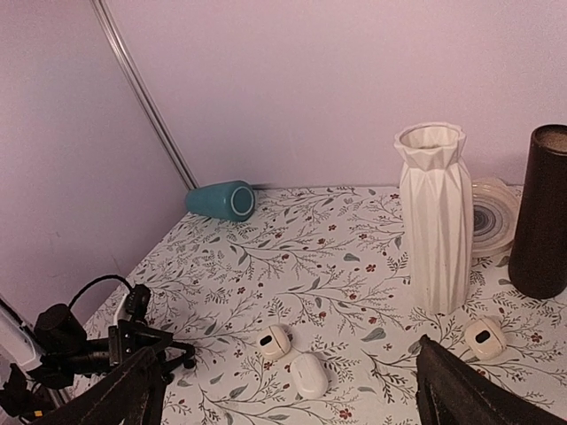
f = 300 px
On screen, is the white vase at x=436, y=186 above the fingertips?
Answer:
yes
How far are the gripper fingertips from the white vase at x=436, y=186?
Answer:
219 mm
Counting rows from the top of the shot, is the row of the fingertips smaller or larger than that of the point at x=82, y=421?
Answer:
smaller
